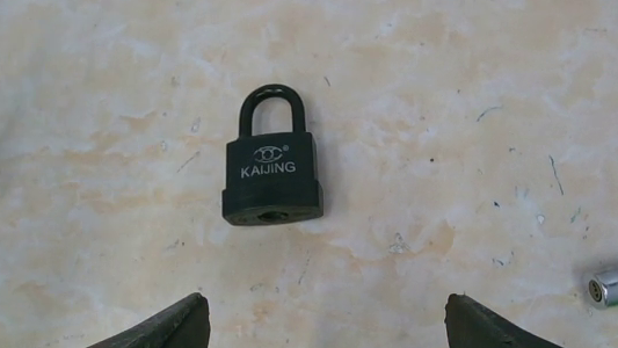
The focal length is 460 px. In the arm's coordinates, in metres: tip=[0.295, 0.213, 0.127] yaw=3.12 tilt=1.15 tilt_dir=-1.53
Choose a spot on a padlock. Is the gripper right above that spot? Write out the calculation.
Padlock: at (274, 188)
Spot straight below the gripper: (359, 330)
Gap right in the image ≈ -0.045 m
Gap up in the image ≈ 0.076 m
Image right, in the arm's axes = (cos(yaw), sin(yaw)) = (cos(3.12), sin(3.12)) = (-1.000, 0.022)
Image up, in the arm's axes = (-sin(yaw), cos(yaw)) = (-0.022, -1.000)
Move = gap right × image right + gap up × image up = -0.045 × (-1.000, 0.022) + 0.076 × (-0.022, -1.000) = (0.043, -0.077) m
Target = tip + move = (0.295, 0.213) + (0.043, -0.077) = (0.338, 0.136) m
Distance to move = √(0.043² + (-0.077)²) = 0.088 m
Lined up (within 0.02 m)? 0.088 ≥ 0.02, so no
